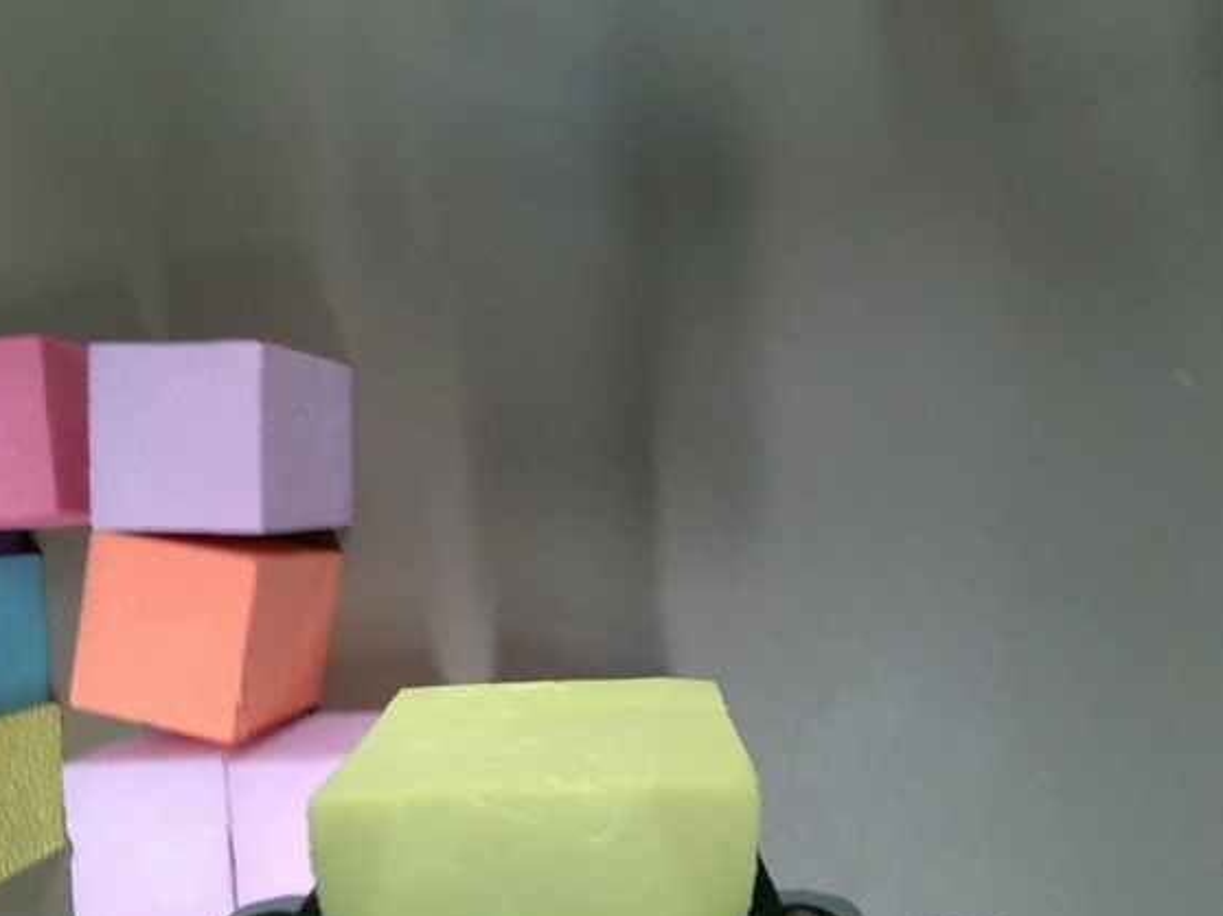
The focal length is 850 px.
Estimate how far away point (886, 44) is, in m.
0.29
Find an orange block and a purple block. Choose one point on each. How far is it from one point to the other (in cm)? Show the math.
Orange block: pixel (204, 630), depth ≈ 26.2 cm
Purple block: pixel (224, 437), depth ≈ 25.9 cm
Offset in the image plane ≈ 6.0 cm
Depth offset = 26.2 − 25.9 = 0.3 cm
Distance = √(offset in the image plane² + depth offset²) = √(6.0² + 0.3²) = 6.0 cm
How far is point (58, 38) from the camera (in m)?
0.34
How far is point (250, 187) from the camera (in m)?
0.33
